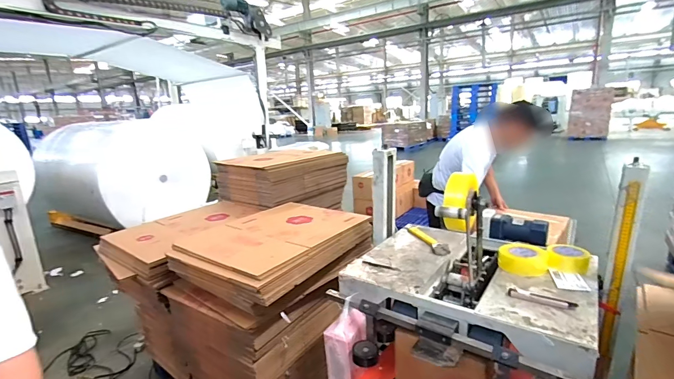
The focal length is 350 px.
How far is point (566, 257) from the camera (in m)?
1.026
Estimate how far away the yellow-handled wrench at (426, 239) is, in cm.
131.7
